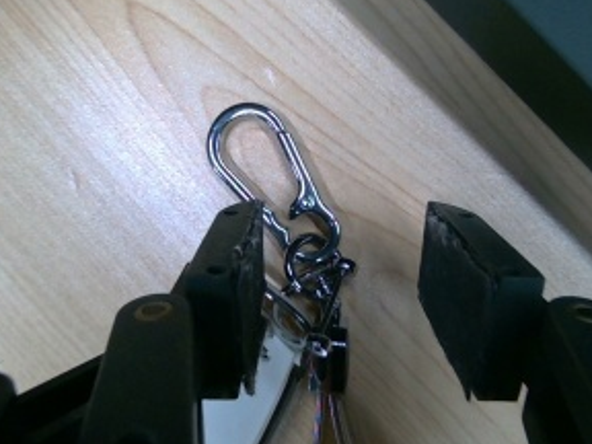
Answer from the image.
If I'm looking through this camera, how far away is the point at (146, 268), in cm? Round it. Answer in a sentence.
The depth of the point at (146, 268) is 13 centimetres.
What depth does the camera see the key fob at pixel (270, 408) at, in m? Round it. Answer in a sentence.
From where the picture was taken, the key fob at pixel (270, 408) is about 0.13 metres away.
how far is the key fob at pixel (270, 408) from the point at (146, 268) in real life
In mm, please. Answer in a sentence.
The Euclidean distance from the point at (146, 268) to the key fob at pixel (270, 408) measures 53 millimetres.
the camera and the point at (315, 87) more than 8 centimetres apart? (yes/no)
yes
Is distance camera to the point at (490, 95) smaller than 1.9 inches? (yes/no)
no
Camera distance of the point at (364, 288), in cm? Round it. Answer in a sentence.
From where the picture was taken, the point at (364, 288) is about 12 centimetres away.
